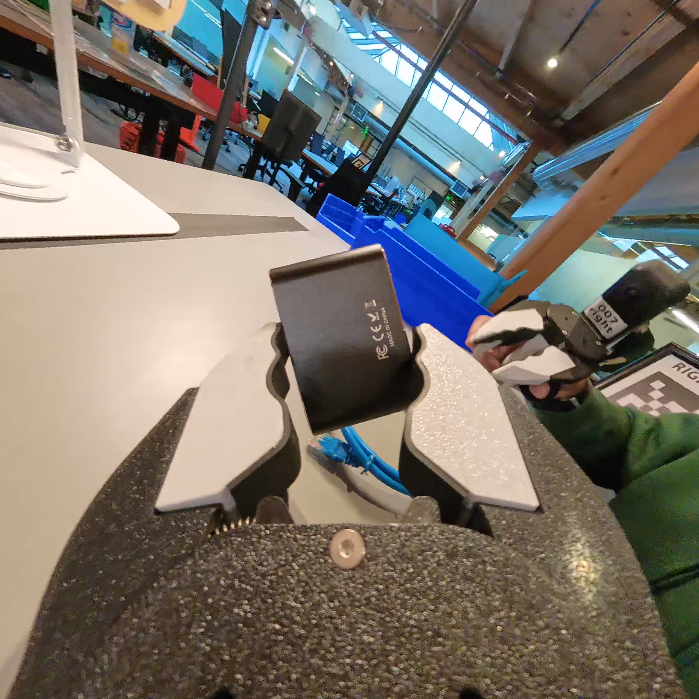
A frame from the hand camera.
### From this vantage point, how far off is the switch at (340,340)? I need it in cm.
12.1 cm

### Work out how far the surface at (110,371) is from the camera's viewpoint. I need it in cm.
16.9 cm

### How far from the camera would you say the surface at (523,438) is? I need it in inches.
2.9 in

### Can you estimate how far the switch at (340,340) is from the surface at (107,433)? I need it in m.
0.128 m

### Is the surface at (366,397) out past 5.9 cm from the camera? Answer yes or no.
yes

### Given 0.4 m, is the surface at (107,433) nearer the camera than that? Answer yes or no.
yes

